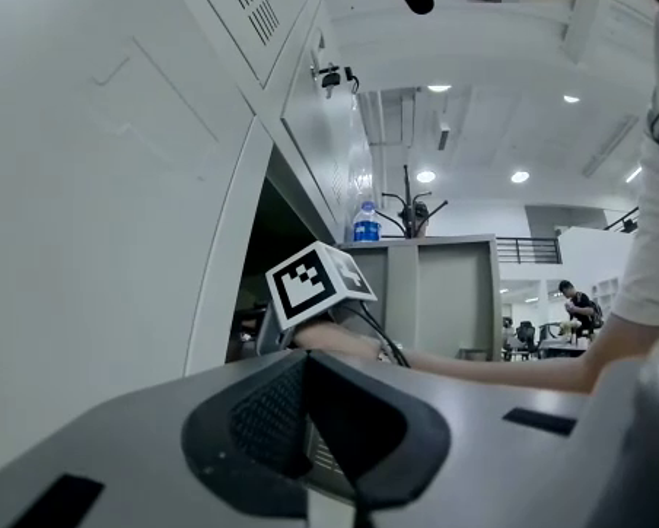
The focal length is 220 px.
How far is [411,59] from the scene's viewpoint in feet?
3.236

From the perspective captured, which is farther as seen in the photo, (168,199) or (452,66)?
(452,66)

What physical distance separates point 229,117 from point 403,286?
0.979ft

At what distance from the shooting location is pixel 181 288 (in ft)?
0.279

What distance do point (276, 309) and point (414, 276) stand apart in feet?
0.683

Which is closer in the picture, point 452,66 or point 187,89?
point 187,89

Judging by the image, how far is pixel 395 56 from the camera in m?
1.004

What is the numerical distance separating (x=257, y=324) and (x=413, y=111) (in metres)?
5.185

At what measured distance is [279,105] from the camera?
0.160 meters

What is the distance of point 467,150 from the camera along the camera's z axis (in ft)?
14.524

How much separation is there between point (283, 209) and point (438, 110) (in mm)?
5166

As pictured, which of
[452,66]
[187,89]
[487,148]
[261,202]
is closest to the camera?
[187,89]

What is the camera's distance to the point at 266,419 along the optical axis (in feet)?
0.229

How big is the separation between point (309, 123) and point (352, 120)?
392mm

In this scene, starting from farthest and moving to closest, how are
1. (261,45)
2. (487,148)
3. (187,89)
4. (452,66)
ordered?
(487,148), (452,66), (261,45), (187,89)

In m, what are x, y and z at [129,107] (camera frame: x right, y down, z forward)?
(-0.071, -0.056, 0.048)

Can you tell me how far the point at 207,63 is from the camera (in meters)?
0.078

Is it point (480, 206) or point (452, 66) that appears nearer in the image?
point (452, 66)

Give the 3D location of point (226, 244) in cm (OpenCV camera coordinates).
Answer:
(-5.8, -1.1, 11.5)

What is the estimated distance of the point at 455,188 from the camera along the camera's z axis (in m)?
5.588

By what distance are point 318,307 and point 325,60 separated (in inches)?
15.59

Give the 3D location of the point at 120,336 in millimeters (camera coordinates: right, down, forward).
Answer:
(-73, 28, 57)

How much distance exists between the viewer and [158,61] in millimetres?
53
